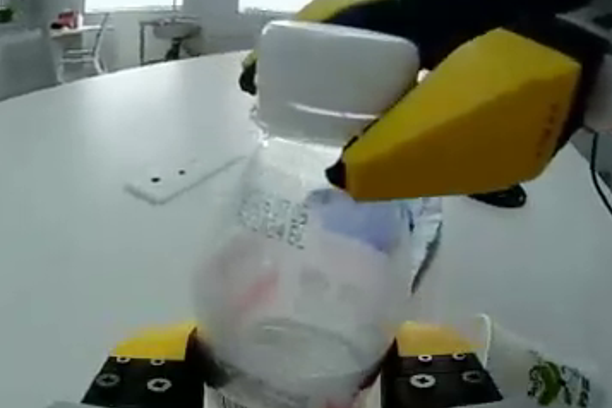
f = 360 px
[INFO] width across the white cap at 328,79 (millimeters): 27
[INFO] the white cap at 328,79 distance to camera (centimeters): 6.1
